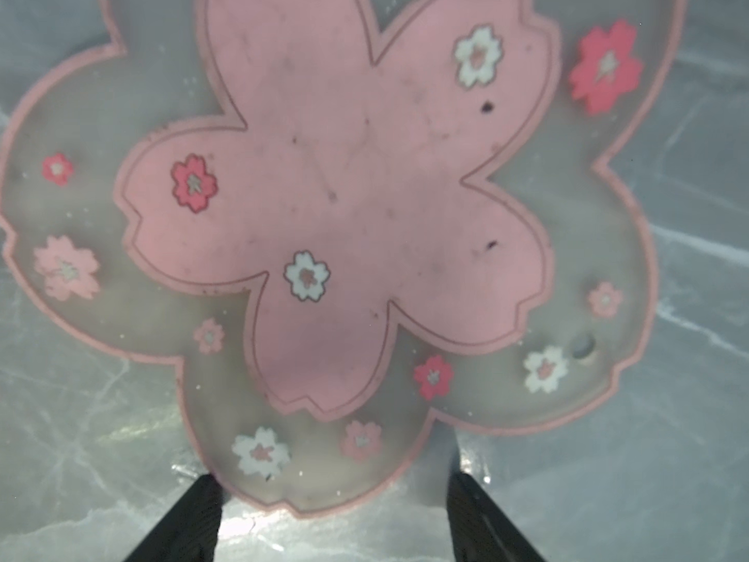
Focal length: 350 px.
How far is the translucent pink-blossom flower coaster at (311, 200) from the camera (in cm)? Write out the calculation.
True span ≈ 15.7 cm
Edge pixels: (4, 254), (653, 254)
Span in the image = 653 - 4 = 649 px
Depth = focal length * true span / span in the image = 350 * 15.7 / 649 = 8.5 cm
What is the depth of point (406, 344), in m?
0.088
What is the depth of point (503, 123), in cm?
7.7
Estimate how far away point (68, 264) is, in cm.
8.5
